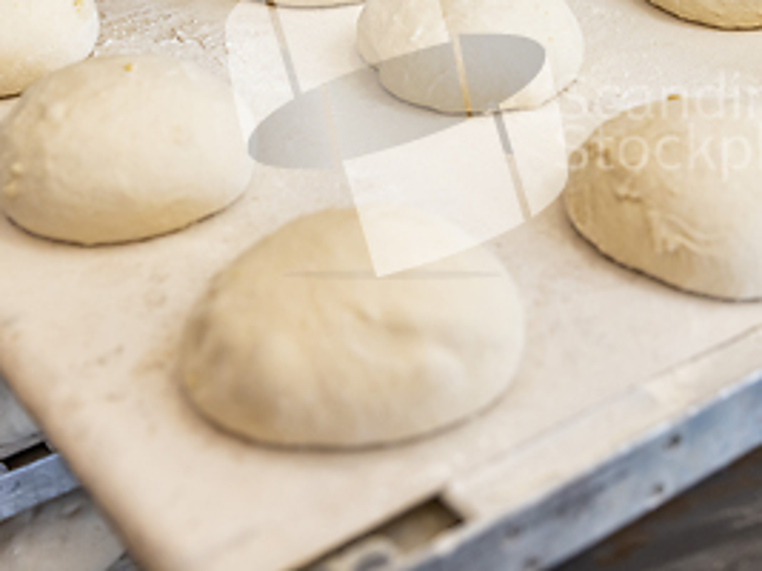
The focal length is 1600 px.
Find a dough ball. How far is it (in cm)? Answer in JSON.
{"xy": [352, 335], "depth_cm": 74.5}
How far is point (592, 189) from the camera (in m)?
0.864
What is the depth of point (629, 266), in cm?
83.9
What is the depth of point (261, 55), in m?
1.008
